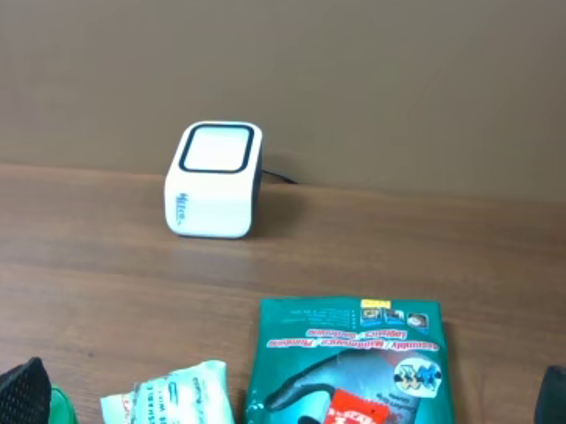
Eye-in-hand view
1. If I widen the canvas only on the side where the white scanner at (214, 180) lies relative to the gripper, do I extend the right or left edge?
left
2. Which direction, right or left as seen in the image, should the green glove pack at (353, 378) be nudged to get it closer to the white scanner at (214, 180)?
left
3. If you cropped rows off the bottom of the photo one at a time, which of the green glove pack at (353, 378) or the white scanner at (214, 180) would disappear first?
the green glove pack
